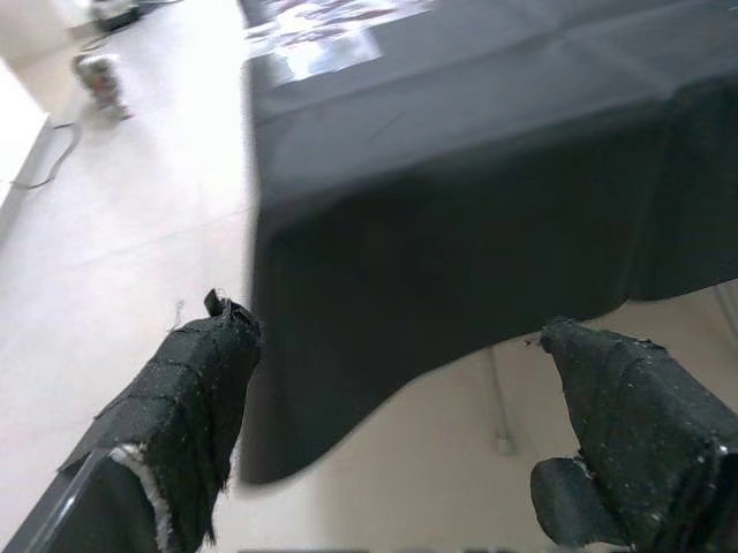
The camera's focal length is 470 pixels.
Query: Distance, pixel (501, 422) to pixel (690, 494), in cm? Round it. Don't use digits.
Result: seventy-seven centimetres
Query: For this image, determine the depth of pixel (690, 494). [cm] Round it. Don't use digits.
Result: six centimetres
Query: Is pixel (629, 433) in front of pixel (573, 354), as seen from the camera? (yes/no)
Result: yes
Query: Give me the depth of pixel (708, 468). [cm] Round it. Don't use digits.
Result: six centimetres
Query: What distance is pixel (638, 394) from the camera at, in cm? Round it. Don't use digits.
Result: seven centimetres
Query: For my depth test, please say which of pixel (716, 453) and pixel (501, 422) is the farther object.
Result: pixel (501, 422)
